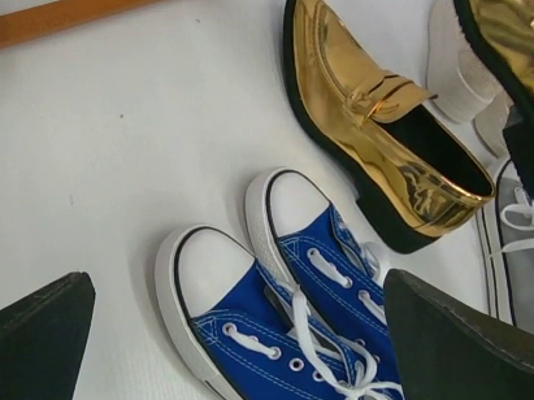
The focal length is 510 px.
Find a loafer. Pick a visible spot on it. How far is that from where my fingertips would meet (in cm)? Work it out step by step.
Where the fingertips would meet: pixel (235, 284), depth ≈ 14.9 cm
Loafer: pixel (421, 185), depth ≈ 44.6 cm
Ahead = object depth - fingertip depth = 44.6 - 14.9 = 29.7 cm
Right of the fingertips ≈ 16.6 cm
Down from the fingertips ≈ -4.9 cm
Distance = √(ahead² + right² + down²) = √(29.7² + 16.6² + (-4.9)²) = 34.4 cm
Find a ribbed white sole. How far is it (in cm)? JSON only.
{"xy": [187, 344], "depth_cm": 33.7}
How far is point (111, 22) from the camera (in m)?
0.430
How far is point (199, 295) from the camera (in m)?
0.338
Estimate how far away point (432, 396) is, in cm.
11.2
